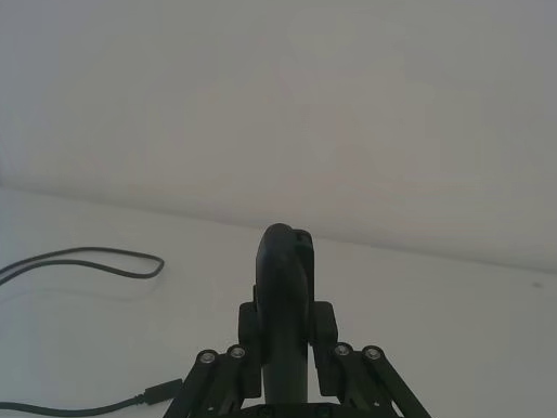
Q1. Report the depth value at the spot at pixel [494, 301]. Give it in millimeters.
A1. 489 millimeters

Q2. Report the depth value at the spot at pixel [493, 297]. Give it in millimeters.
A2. 498 millimeters

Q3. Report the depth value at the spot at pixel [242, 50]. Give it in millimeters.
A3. 569 millimeters

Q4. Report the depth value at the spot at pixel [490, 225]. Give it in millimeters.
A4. 565 millimeters

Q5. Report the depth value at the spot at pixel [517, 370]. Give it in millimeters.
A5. 388 millimeters

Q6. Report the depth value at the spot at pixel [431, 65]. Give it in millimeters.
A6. 509 millimeters

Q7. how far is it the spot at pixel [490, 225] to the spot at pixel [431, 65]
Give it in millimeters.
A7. 223 millimeters

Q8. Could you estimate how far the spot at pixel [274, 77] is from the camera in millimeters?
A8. 572 millimeters

